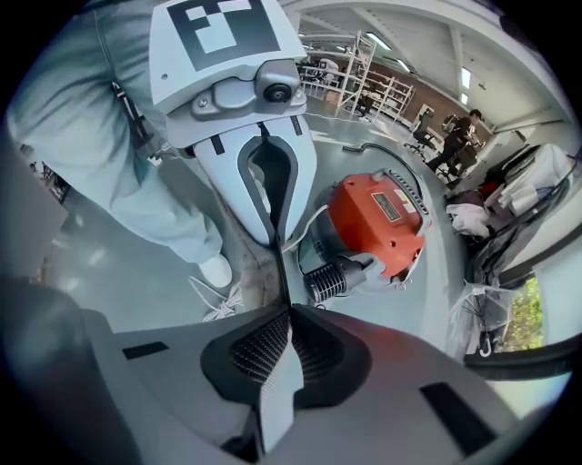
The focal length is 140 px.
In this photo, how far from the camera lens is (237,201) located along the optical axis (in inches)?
4.31

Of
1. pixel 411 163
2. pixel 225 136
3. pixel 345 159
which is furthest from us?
pixel 411 163

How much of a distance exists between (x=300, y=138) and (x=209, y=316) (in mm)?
532

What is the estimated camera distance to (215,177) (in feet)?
0.328

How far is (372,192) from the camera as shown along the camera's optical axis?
203 millimetres

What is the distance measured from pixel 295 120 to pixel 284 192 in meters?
0.071

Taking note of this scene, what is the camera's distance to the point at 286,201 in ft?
0.411

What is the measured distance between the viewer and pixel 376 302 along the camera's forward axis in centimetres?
50.4

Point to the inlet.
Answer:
(332,278)

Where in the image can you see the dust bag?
(272,390)

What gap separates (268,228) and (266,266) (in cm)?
3.6

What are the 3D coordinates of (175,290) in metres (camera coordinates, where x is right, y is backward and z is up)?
(-0.433, -0.401, -0.198)

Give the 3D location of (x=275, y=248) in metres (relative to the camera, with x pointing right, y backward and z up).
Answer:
(-0.015, -0.128, -0.011)

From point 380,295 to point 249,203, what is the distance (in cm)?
65.2

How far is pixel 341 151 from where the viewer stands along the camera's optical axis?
3.644 feet

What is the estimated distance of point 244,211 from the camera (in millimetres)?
113

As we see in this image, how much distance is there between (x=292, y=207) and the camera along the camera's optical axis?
0.127m

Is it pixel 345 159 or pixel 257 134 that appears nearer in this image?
pixel 257 134

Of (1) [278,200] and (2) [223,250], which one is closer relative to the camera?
(1) [278,200]
